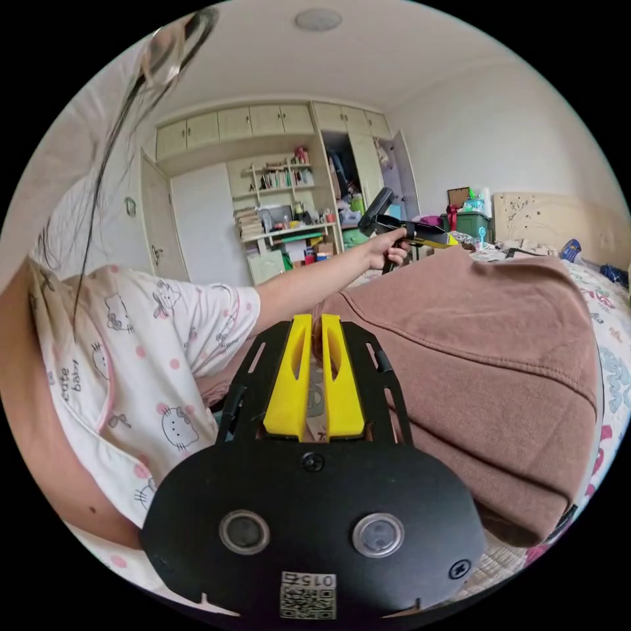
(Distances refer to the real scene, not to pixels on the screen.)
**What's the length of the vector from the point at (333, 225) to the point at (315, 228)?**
28.4 cm

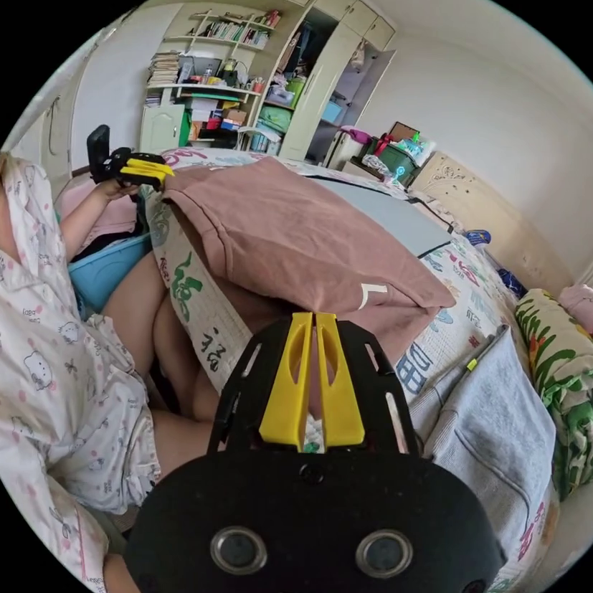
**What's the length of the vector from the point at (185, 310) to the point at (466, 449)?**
55.5 cm

